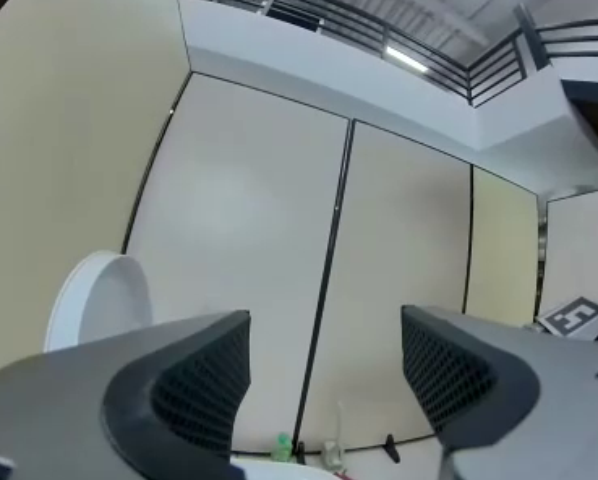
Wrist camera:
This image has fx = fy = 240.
Query: Is point <431, 42> or is point <305, 141> the farther one from the camera?
Result: point <431, 42>
Query: Estimate how far from the lens point <289, 307> is. In m, please.
Result: 1.079
Query: Point <345, 99> and point <185, 222>: distance in m?
Result: 1.648
Query: Report the depth value at point <345, 99>. In m, please.
Result: 1.830
Query: At what distance from the camera does point <217, 94> appear in m?
Result: 1.022
Query: How much distance lies between point <217, 94> and point <347, 330>, point to point in m?
Result: 1.273
Query: How much distance lies between point <289, 307> and point <431, 42>, point to point in m?
Result: 5.769
Query: How far is point <347, 330> from me, looking through this camera in m?
Result: 1.129
